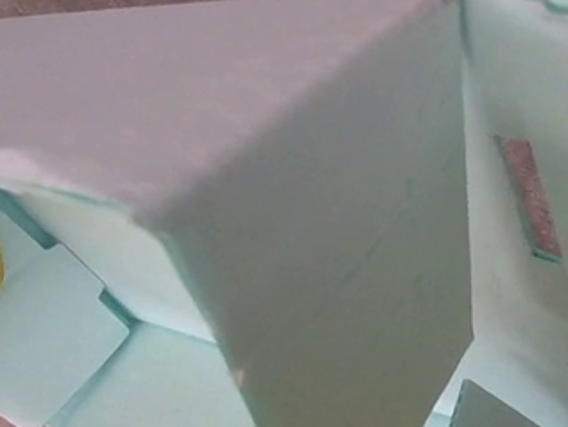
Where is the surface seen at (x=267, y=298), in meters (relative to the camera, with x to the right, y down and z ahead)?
(-0.001, 0.007, 0.058)

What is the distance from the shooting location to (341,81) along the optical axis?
0.06 metres

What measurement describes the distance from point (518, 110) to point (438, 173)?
1.2 cm

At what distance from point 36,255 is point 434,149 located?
14.1 centimetres

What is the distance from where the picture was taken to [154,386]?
0.19m

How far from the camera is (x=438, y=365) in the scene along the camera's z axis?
8.5 centimetres

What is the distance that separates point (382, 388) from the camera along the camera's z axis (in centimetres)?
7.5

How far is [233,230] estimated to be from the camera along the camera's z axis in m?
0.05

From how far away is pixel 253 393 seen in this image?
58 millimetres

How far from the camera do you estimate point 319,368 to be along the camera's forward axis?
2.55 inches

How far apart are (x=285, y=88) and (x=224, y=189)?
1.4cm

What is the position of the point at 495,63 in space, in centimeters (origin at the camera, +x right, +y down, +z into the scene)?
(2.4, -1.7, 7.7)

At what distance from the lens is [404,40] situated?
0.231ft

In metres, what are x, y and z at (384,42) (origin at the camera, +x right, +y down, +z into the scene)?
(0.010, -0.017, 0.068)

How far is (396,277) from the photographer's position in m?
0.07
